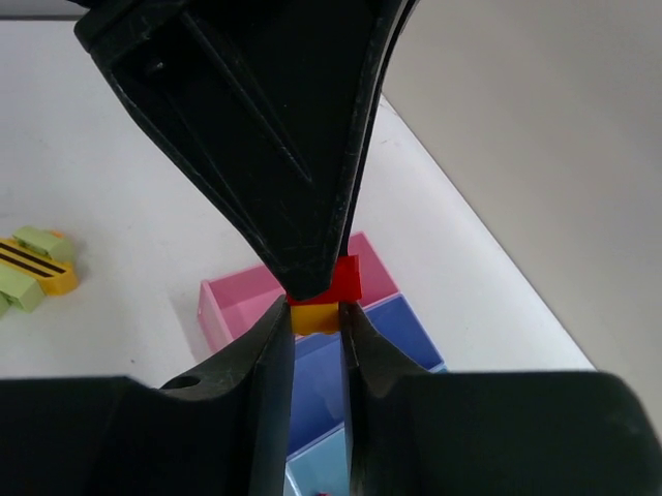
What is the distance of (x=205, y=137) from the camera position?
0.10m

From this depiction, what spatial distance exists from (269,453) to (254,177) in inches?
2.58

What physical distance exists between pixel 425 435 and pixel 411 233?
510 mm

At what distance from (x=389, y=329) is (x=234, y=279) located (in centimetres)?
16.4

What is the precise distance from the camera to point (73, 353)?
0.33m

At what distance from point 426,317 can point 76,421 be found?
0.46m

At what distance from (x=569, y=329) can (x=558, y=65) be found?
32.3 cm

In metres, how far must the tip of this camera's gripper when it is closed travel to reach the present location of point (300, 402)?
0.25

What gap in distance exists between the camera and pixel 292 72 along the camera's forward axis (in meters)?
0.10

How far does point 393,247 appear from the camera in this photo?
0.51 m

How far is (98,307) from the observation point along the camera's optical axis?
1.172ft

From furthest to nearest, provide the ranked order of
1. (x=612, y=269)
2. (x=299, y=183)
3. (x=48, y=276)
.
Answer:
(x=612, y=269), (x=48, y=276), (x=299, y=183)

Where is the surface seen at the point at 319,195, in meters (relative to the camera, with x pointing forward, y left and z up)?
(0.109, 0.004, 0.015)

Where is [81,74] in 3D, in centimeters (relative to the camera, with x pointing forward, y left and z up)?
(48.4, 30.2, 21.1)

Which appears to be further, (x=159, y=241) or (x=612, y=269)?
(x=612, y=269)

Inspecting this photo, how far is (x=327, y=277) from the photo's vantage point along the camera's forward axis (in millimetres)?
121

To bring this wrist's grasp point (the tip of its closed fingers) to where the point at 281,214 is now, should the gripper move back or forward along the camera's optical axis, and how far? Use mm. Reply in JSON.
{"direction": "back", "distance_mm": 37}

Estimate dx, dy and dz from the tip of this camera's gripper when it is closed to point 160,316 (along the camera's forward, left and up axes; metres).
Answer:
(0.222, 0.152, -0.041)

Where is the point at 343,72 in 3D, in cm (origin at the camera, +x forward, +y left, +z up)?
(9.5, -0.3, 4.2)

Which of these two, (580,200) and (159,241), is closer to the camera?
(159,241)

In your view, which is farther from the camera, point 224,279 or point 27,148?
point 27,148

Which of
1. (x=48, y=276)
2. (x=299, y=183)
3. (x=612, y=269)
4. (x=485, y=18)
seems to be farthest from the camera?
(x=485, y=18)

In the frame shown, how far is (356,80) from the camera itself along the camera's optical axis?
95mm

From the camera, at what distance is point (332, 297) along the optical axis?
133 mm

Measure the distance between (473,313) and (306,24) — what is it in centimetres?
46.0

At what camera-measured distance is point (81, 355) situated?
0.33 m

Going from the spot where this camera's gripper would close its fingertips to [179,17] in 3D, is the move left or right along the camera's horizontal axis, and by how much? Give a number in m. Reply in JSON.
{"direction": "left", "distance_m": 0.026}
